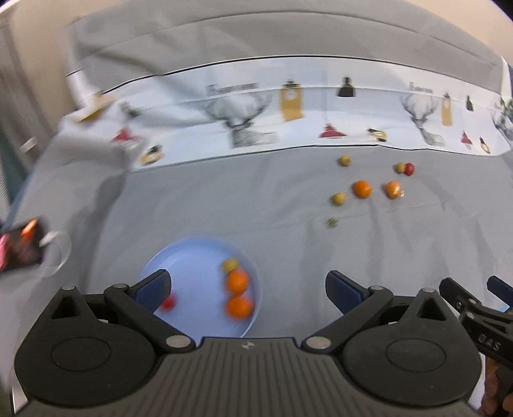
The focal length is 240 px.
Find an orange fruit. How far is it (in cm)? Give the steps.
Position in the image: (239, 307)
Edges: (225, 307), (253, 307)
Apparent span = 253 - 225 = 28 px
Actual span: about 4.1 cm
Distance = focal length * actual span / apparent span = 240 * 4.1 / 28 = 35.1 cm
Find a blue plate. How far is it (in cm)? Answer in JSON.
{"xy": [193, 262], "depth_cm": 39.2}
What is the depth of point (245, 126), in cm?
60.8
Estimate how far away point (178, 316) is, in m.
0.34
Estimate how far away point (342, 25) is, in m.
0.44
